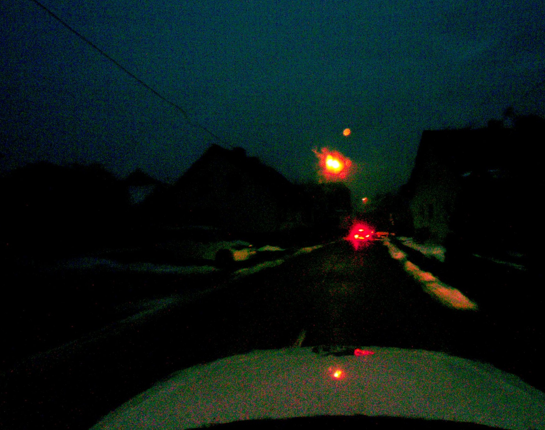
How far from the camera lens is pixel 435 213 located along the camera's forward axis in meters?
21.6

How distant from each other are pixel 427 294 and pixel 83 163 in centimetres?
1583

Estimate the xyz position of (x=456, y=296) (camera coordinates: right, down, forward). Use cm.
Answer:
(362, 160, 540)

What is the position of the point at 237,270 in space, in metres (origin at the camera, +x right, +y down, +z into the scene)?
(-1.19, 2.02, 11.42)

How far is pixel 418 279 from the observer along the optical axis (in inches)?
316

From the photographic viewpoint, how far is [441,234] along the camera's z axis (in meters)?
20.7

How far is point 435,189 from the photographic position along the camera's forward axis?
2159 centimetres

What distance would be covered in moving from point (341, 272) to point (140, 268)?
784 cm

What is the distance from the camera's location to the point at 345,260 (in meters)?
14.2

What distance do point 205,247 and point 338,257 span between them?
6.66 metres

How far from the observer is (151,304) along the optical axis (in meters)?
6.86

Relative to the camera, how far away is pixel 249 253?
13892 mm

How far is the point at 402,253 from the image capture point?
1483 cm

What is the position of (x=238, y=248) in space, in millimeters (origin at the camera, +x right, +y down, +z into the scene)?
(-1355, 1475, 13630)

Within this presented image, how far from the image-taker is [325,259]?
1492 centimetres

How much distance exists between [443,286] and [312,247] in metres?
18.3
